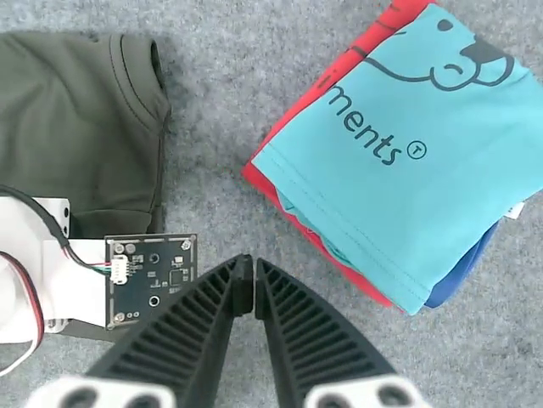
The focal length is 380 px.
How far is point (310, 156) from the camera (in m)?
0.240
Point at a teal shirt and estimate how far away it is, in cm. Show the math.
Position in the image: (413, 155)
Endpoints: (327, 243), (512, 58)
Span in pixels = sqrt((512 - 327)^2 + (243 - 58)^2) = 262 px
Real span ≈ 15.9 cm
Depth = focal length * real span / span in pixels = 380 * 15.9 / 262 = 23.1 cm
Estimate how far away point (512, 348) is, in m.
0.316
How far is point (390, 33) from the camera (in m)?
0.251
